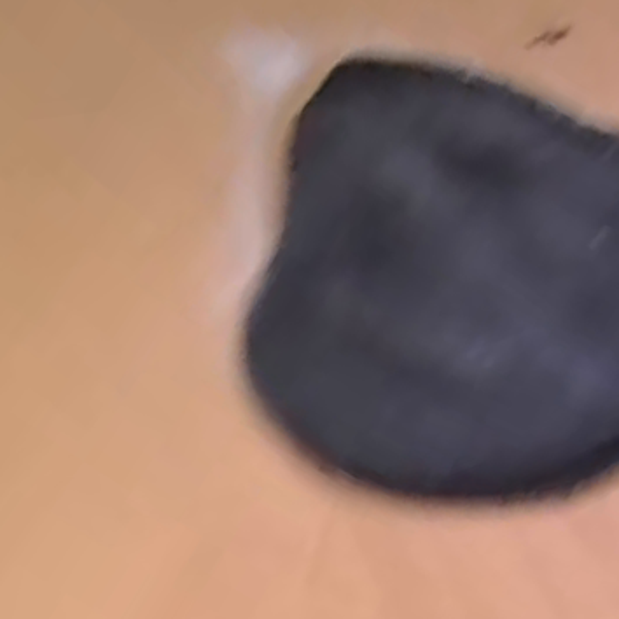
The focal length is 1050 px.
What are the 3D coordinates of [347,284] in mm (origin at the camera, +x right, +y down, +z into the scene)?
(26, -16, 704)

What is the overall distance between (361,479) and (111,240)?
0.869ft

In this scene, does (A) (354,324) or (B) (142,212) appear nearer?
(A) (354,324)

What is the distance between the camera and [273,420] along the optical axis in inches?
25.19

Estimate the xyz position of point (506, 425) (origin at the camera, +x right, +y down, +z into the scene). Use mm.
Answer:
(118, 70, 621)

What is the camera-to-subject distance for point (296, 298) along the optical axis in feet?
2.267

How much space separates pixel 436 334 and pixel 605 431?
122 millimetres

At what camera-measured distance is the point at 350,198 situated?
2.463 feet

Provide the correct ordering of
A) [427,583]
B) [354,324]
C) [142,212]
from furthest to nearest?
[142,212] → [354,324] → [427,583]

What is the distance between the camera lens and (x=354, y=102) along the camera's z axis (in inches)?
30.62

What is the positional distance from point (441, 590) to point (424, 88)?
0.378 meters

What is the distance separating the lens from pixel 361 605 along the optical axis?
0.577 meters

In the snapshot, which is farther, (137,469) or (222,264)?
(222,264)

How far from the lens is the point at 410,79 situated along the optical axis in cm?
78.9

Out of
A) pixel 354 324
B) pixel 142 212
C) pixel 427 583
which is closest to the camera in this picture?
pixel 427 583

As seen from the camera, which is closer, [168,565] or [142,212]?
[168,565]

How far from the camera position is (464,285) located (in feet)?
2.272

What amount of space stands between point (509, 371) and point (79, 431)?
0.264m

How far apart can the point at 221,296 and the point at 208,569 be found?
0.641 feet

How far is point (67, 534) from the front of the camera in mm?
611

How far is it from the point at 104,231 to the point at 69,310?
8.2 cm

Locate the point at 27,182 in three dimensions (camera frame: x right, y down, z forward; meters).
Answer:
(-0.202, -0.090, 0.804)

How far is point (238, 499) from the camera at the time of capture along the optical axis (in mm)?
620
